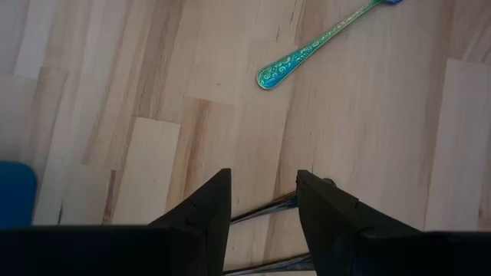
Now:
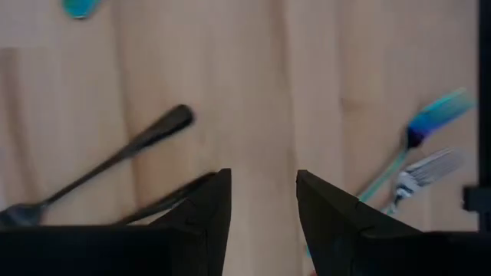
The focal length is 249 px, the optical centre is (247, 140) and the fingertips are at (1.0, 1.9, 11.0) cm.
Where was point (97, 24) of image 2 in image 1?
[278, 96]
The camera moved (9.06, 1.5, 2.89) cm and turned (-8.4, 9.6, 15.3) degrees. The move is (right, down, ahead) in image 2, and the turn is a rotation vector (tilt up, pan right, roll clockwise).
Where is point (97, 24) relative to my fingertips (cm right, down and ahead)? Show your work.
Same point in image 1: (278, 96)
Lens distortion: small
With the camera's turn undone = (278, 96) rotated by (8.4, -9.6, -15.3) degrees = (219, 56)
Shift in x = 219 - 97 = 122 px
Pixels from centre = 219 - 247 = -28 px
Depth = (focal length · move right - pixels from centre · move ahead) / shift = (249 · 9.06 - (-28) · 2.89) / 122 = (2255.94 - (-80.92)) / 122 = 2336.86 / 122 = 19.2 cm
Right of the camera = (x - centre x) · depth / focal length = (97 - 247) · 19.2 / 249 = -11.6 cm
Down from the camera = (y - centre y) · depth / focal length = (24 - 140) · 19.2 / 249 = -8.9 cm
Offset = (right, down, depth) - fingertips = (-11.6, -8.9, 19.2) - (1.0, 1.9, 11.0) = (-12.6, -10.8, 8.2) cm
Between the fingers? no
